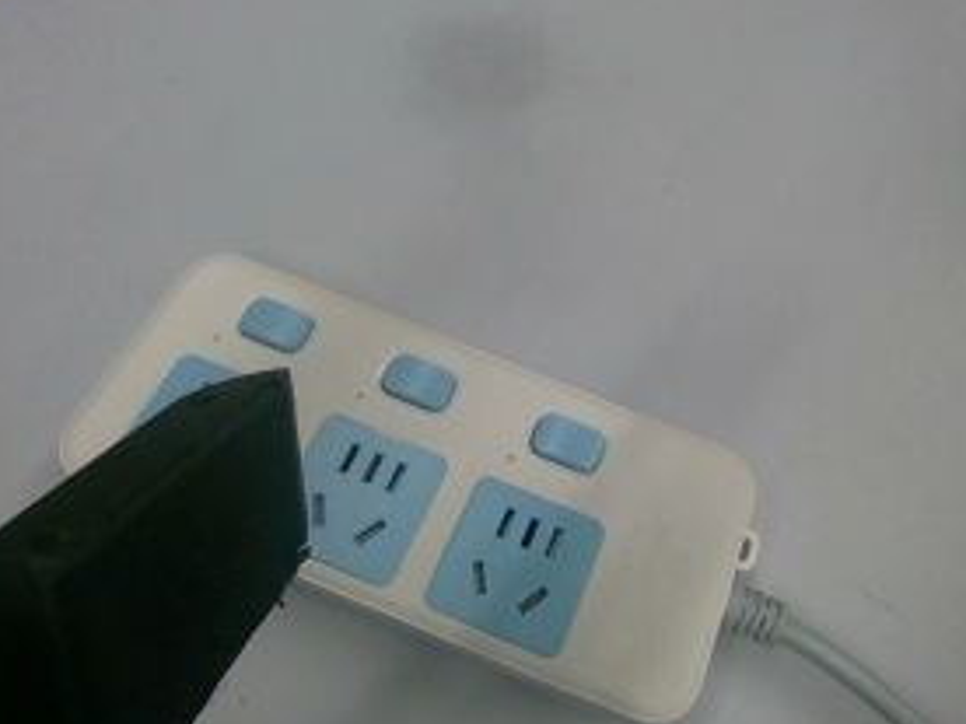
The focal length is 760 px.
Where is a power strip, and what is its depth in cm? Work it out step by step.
Position in the image: (533, 519)
Edge pixels: (123, 356), (725, 604)
Apparent size = sqrt((725 - 123)^2 + (604 - 356)^2) = 651 px
Physical size ≈ 16.5 cm
Depth = focal length * physical size / apparent size = 760 * 16.5 / 651 = 19.3 cm
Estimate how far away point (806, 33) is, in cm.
30.9
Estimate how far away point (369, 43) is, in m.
0.286
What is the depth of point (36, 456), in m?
0.212
